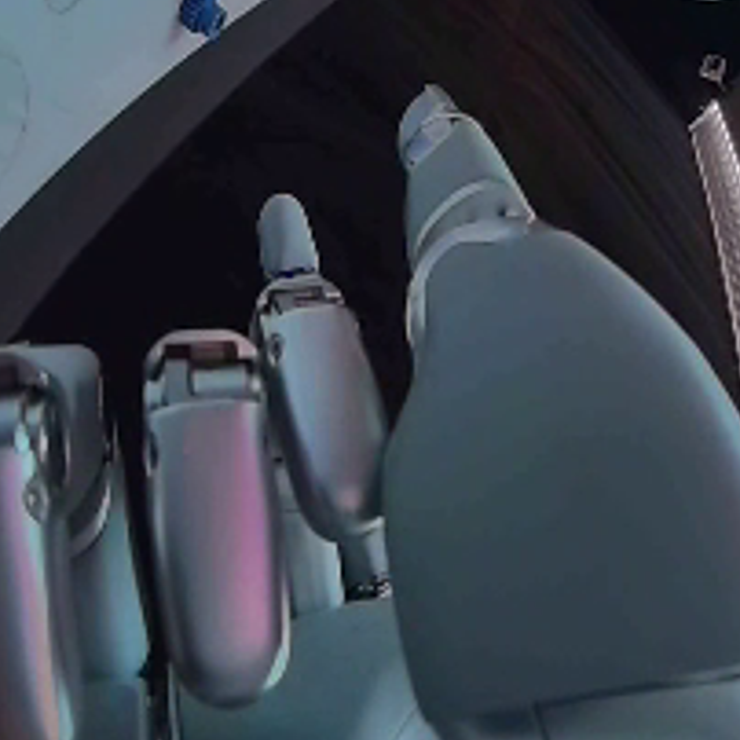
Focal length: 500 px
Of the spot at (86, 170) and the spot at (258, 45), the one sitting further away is the spot at (258, 45).
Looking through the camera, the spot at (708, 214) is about 182.4 centimetres away.
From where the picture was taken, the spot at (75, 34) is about 15.7 centimetres away.
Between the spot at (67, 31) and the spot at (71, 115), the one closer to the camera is the spot at (67, 31).
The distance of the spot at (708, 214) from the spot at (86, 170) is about 235.0 centimetres.
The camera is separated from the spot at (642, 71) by 200.9 centimetres.
